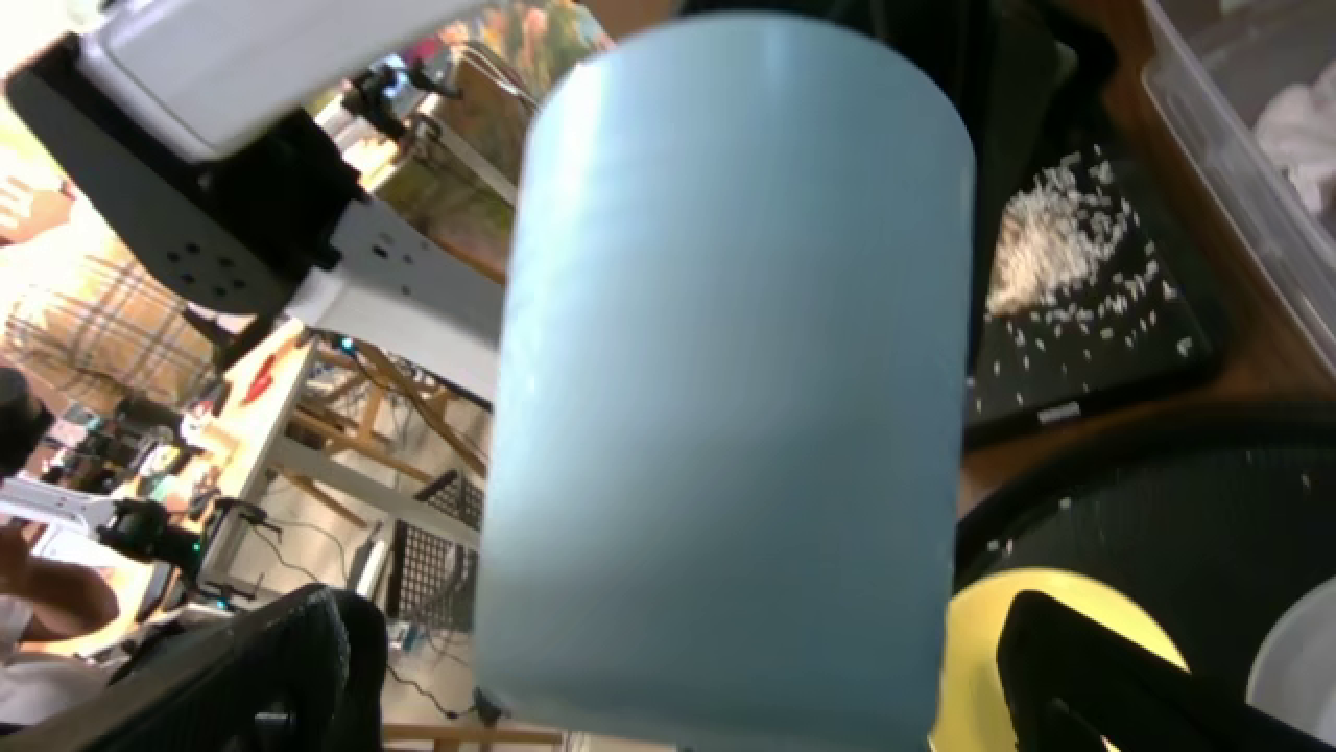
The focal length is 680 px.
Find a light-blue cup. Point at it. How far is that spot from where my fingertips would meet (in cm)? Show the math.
Where the fingertips would meet: at (660, 623), depth ≈ 9.5 cm
Light-blue cup: at (721, 521), depth ≈ 6.9 cm
Ahead = object depth − fingertip depth = 6.9 − 9.5 = -2.6 cm
Right of the fingertips ≈ 0.6 cm
Down from the fingertips ≈ -2.0 cm
Total distance = √(ahead² + right² + down²) = √((-2.6)² + 0.6² + (-2.0)²) = 3.3 cm
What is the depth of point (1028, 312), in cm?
48.1
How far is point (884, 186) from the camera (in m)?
0.080
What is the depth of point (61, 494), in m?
1.037
